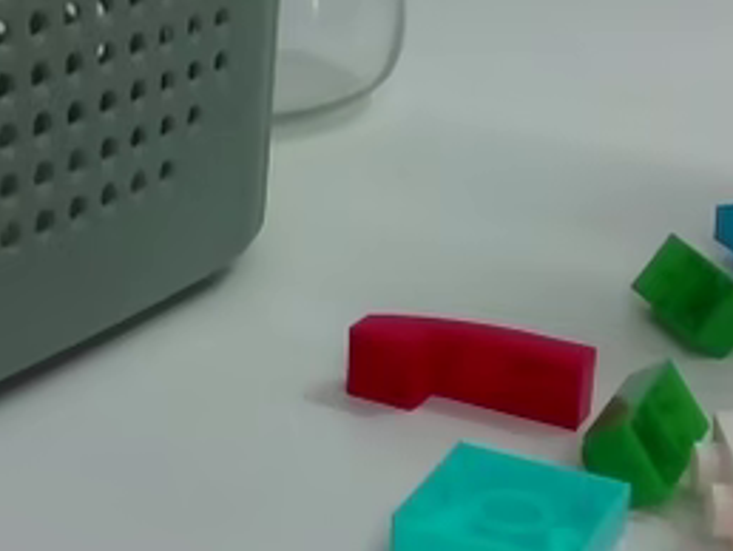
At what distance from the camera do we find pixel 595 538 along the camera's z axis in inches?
11.76

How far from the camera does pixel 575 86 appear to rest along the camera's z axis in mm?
599

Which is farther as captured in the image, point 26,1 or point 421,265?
point 421,265

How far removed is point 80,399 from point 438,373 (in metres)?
0.075

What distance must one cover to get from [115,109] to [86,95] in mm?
10

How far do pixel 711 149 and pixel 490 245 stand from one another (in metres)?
0.114

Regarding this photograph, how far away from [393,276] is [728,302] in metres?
0.083

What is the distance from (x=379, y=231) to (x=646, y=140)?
119 mm

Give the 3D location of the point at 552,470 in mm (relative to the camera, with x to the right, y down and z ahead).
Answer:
(33, 35, 317)

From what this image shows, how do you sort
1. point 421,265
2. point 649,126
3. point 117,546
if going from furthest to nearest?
point 649,126 > point 421,265 > point 117,546

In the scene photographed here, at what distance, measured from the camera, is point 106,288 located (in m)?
0.369

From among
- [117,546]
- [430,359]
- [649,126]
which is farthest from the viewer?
[649,126]

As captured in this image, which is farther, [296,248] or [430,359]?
[296,248]

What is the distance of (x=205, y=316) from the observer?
1.322 ft

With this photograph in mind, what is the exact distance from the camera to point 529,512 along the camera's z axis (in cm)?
30.5

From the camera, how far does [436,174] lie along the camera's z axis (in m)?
0.507

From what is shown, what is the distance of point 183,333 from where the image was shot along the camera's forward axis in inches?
15.51

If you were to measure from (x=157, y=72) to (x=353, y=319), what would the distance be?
7.9 centimetres

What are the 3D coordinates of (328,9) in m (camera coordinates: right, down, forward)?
(-0.012, -0.083, 0.542)

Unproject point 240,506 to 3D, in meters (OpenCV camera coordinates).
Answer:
(-0.023, 0.043, 0.324)

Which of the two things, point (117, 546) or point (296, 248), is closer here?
point (117, 546)

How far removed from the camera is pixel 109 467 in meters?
0.334

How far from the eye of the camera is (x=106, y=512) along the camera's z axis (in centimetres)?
31.8
